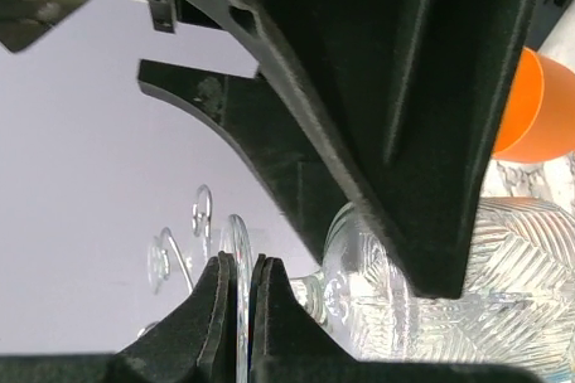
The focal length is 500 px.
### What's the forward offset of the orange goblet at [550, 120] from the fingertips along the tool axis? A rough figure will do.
18 cm

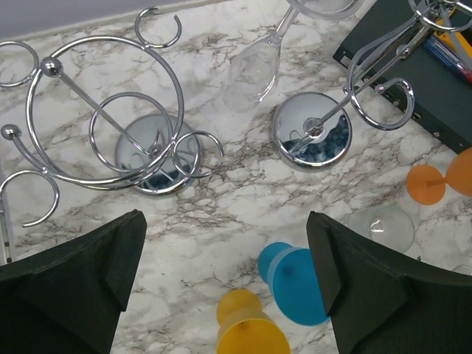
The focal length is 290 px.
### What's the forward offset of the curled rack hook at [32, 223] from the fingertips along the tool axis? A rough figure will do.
9 cm

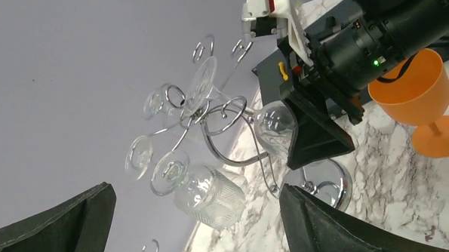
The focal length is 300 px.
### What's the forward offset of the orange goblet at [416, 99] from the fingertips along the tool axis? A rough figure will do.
19 cm

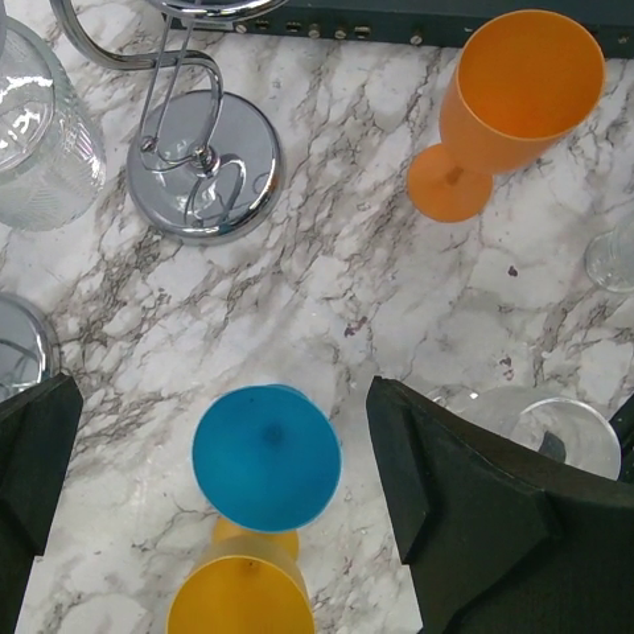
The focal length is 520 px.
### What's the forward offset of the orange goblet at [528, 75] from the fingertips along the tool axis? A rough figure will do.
26 cm

